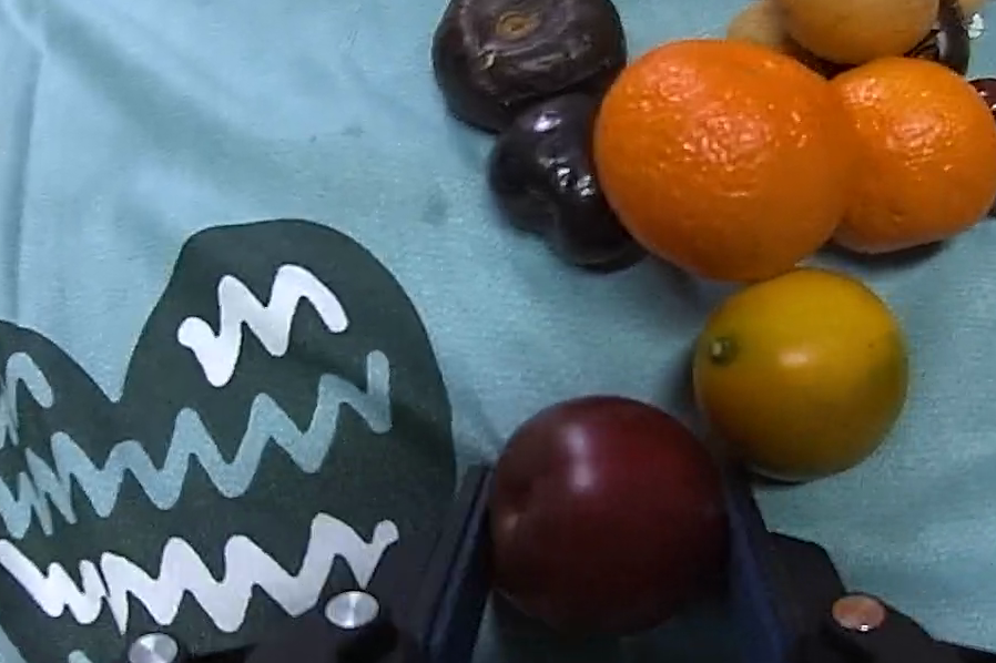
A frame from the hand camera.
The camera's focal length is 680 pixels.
Q1. Is the round orange fruit near (722, 148) too wide to fit in a gripper that opens to 0.084 meters?
A1. No

Q2. Move the round orange fruit near (722, 148), not the camera: which way, horizontally, gets it centred in the image?
A2. Left

